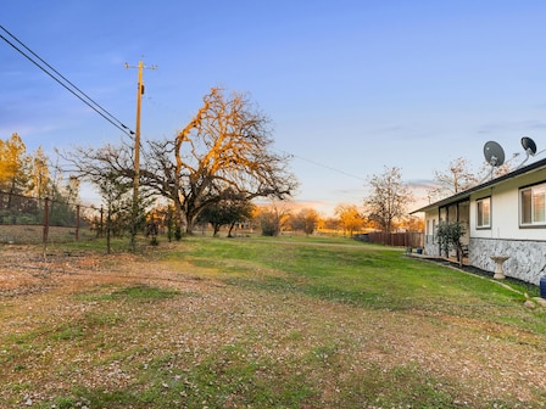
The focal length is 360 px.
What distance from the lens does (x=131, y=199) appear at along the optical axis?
515 inches

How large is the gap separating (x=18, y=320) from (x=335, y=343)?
3.91 metres

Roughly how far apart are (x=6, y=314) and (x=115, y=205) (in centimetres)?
811

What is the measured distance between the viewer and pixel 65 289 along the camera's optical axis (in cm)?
643

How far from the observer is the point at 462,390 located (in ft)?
10.4

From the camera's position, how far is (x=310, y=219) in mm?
61013

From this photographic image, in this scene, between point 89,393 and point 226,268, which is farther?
point 226,268

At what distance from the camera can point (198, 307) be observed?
19.3 feet

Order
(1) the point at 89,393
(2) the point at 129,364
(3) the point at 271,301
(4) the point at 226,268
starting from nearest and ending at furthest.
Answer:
(1) the point at 89,393 → (2) the point at 129,364 → (3) the point at 271,301 → (4) the point at 226,268

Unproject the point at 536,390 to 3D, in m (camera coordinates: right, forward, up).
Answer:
(2.47, 3.24, -1.74)

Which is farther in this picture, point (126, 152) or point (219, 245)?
point (126, 152)

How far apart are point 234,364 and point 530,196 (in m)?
10.2

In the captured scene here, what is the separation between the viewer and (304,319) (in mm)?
5539

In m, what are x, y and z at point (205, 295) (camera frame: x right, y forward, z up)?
(-1.28, 6.89, -1.74)

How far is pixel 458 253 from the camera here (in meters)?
14.8

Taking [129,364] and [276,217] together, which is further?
[276,217]

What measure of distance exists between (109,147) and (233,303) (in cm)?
2283

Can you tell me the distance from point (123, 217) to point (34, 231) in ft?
10.7

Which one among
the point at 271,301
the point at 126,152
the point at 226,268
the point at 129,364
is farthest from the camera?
the point at 126,152

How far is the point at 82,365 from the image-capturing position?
134 inches

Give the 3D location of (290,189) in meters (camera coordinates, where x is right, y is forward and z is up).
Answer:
(1.33, 26.89, 1.07)

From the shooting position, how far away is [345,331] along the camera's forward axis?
16.2 ft

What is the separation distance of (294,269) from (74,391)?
373 inches
